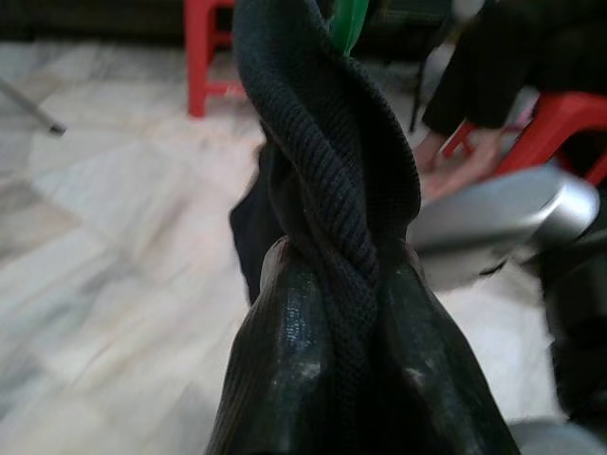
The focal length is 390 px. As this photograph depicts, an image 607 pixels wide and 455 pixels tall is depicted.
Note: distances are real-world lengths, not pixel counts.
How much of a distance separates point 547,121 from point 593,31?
0.198 m

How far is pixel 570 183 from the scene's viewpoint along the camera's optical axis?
0.300 m

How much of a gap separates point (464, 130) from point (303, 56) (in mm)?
1280

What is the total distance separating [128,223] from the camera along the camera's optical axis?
101.4 centimetres

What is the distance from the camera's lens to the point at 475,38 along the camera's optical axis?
0.882 metres

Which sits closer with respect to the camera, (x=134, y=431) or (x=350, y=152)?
(x=350, y=152)

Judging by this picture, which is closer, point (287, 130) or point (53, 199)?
point (287, 130)

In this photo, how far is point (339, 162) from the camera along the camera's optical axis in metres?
0.063

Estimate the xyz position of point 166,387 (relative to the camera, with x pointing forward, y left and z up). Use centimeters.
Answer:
(81.1, 30.2, -34.4)

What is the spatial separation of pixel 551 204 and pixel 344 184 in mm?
293

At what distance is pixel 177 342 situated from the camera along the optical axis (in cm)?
86.4

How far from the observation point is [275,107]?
0.067 metres

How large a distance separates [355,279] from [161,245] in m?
1.009

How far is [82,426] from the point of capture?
0.754 m

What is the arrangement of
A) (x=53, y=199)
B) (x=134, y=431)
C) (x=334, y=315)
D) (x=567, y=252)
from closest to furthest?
(x=334, y=315) < (x=567, y=252) < (x=134, y=431) < (x=53, y=199)

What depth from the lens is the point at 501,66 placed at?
0.873m

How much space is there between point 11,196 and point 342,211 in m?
1.236

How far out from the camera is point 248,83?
0.074 metres

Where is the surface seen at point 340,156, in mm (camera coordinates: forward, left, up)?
(68, -6, 12)

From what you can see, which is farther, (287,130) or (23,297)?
(23,297)

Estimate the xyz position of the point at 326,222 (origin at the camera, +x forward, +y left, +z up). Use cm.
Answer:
(6.3, -0.3, 0.1)

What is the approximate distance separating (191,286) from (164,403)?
0.876 feet

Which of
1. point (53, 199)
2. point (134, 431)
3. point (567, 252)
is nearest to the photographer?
point (567, 252)
